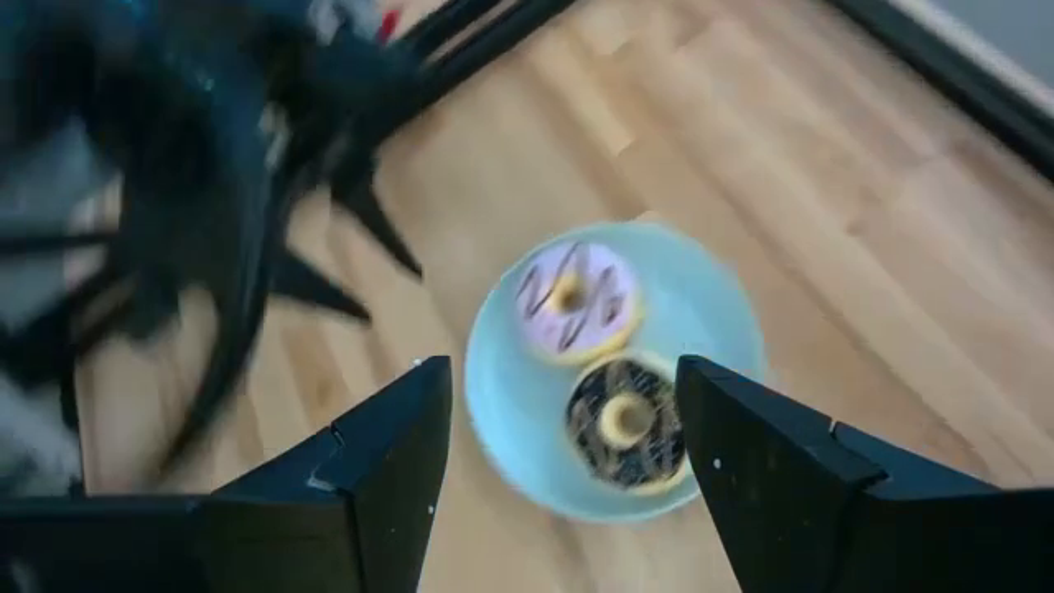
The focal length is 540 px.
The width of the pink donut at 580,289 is 3 inches.
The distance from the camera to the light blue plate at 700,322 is 13 inches.
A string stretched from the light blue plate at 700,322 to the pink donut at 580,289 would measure 3 inches.
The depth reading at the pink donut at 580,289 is 14 inches.
